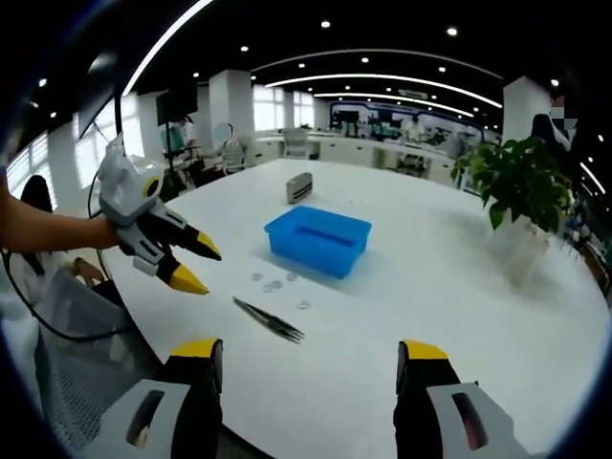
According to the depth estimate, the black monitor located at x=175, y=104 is 1193mm from the camera.
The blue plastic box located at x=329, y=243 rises 52mm from the tabletop.
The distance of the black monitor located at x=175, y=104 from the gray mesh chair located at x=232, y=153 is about 970mm.
